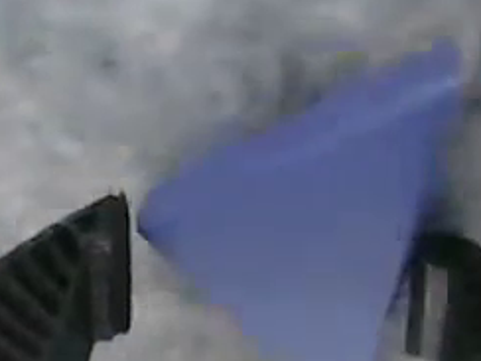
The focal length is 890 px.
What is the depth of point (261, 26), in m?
0.107
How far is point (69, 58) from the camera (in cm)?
11.6
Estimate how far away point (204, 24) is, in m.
0.108
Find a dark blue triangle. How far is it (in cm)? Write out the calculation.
Position in the image: (318, 204)
Opposite edges: (201, 154), (417, 235)
Span in pixels = √((417 − 201)² + (235 − 154)²) = 231 px
Real span ≈ 3.0 cm
Distance = focal length × real span ÷ span in pixels = 890 × 3.0 ÷ 231 = 11.6 cm
